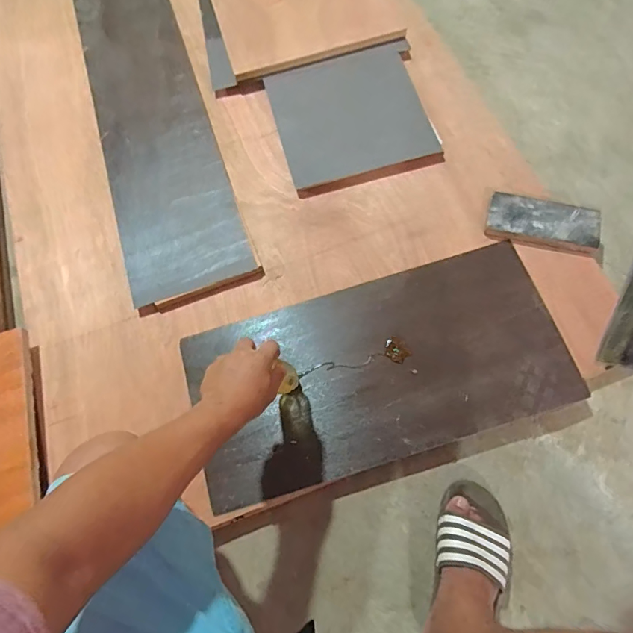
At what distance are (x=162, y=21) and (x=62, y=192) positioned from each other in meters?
0.519

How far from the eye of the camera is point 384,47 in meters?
1.003

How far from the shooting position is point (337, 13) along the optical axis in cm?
104.2

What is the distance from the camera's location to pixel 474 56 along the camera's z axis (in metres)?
1.054

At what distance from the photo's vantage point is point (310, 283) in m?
0.825

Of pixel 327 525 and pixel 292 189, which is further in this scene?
pixel 292 189

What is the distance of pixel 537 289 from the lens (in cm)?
80.4

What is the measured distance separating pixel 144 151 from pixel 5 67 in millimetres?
525

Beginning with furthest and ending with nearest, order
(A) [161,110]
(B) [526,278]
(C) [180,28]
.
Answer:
(C) [180,28], (A) [161,110], (B) [526,278]

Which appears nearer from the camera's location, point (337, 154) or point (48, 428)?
point (48, 428)

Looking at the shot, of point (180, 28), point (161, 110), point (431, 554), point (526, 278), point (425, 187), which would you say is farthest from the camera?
point (180, 28)

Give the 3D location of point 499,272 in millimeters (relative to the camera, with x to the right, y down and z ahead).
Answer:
(334, -81, 799)

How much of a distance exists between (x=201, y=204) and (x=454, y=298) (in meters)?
0.523

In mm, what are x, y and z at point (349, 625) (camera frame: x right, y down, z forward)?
(51, 469, 667)

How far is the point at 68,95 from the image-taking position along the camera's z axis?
105.3cm

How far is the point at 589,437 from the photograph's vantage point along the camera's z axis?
74.5cm

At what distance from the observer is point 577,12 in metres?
1.092

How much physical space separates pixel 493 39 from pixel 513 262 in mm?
636

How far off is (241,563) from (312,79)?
3.150ft

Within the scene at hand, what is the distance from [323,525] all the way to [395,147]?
743mm

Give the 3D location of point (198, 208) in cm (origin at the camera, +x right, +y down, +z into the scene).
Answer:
(-23.4, -21.5, 87.3)

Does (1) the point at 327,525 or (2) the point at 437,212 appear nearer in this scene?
(1) the point at 327,525

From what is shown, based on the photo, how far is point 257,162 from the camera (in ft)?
3.055
